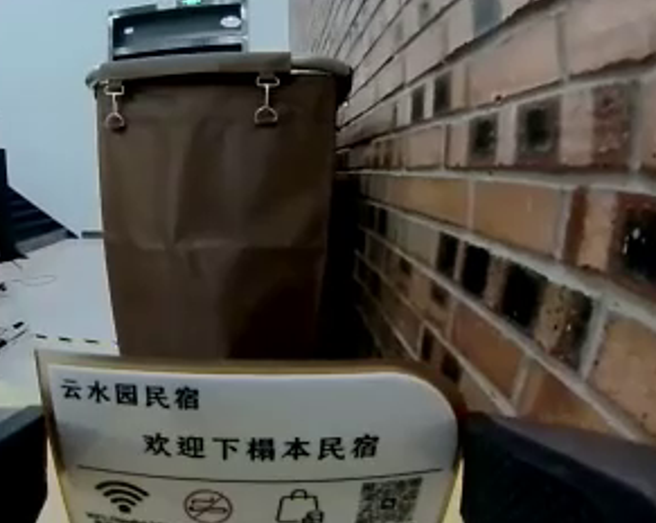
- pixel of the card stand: (x=253, y=436)
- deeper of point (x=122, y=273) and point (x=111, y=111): Point (x=122, y=273)
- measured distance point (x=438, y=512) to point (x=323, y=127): 18.1 inches
